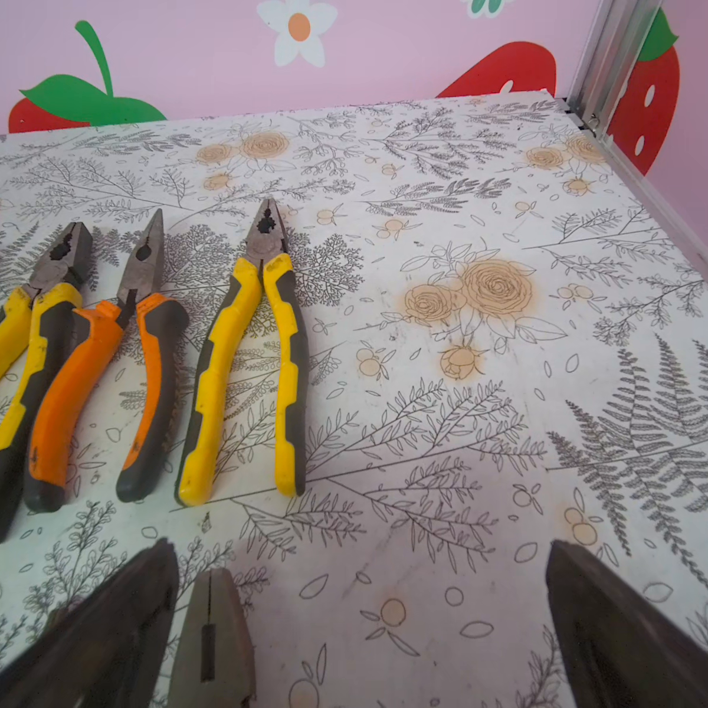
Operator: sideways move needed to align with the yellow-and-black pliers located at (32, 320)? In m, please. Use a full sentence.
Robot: To be in line with the yellow-and-black pliers located at (32, 320), the fingertips should slide 0.165 metres to the left.
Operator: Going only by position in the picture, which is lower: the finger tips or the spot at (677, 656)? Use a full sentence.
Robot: The spot at (677, 656) is lower in the picture.
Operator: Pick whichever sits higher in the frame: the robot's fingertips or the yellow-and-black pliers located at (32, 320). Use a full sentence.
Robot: In the frame, the yellow-and-black pliers located at (32, 320) appears higher than the robot's fingertips.
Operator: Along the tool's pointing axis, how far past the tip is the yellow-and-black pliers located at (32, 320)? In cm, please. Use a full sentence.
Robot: The forward offset of the yellow-and-black pliers located at (32, 320) from the gripper's fingertips along the tool axis is 12.2 centimetres.
